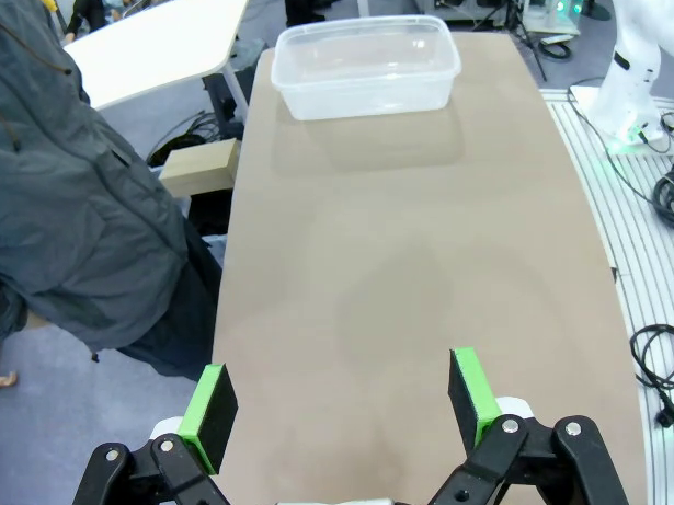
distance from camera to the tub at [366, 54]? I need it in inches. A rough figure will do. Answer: Looks like 30 inches.
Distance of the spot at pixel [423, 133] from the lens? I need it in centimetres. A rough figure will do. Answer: Roughly 67 centimetres from the viewpoint.
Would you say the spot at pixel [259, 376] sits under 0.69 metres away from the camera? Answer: Yes.
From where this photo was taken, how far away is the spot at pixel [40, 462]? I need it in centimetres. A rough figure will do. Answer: Maybe 131 centimetres.
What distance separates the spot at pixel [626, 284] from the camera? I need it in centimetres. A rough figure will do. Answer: It's about 62 centimetres away.
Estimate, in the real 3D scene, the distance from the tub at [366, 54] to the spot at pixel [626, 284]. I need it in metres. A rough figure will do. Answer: Roughly 0.70 metres in a straight line.
